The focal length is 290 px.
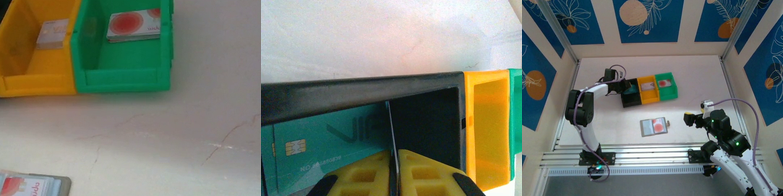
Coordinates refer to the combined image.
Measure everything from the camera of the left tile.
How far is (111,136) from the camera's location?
354 millimetres

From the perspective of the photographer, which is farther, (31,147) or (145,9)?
(145,9)

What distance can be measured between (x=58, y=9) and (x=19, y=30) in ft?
0.247

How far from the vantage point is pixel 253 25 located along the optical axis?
417 mm

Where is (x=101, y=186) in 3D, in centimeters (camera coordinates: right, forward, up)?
(-3.3, 31.7, -10.1)

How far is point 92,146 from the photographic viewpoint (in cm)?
35.0

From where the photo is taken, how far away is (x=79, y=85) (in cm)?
36.7

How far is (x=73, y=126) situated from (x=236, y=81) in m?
0.217

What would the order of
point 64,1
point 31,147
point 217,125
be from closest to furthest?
point 217,125
point 31,147
point 64,1

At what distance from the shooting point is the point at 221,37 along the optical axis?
415 mm

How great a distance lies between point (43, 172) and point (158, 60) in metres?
0.218

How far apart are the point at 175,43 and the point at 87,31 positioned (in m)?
0.130

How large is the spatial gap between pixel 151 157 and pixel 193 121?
0.219 ft

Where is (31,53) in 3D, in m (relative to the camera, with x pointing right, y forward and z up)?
(-0.166, 0.472, 0.075)

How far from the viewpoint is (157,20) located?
443mm

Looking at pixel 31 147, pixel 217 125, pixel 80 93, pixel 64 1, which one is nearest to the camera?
pixel 217 125

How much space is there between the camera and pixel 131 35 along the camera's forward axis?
0.437 m

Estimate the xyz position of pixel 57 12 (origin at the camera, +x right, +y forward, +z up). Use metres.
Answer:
(-0.123, 0.480, 0.143)

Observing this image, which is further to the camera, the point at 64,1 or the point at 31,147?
the point at 64,1

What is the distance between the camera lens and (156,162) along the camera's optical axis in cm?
32.2

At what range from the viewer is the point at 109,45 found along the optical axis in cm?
44.6

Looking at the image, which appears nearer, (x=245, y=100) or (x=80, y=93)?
(x=245, y=100)

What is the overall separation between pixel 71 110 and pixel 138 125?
0.100 metres
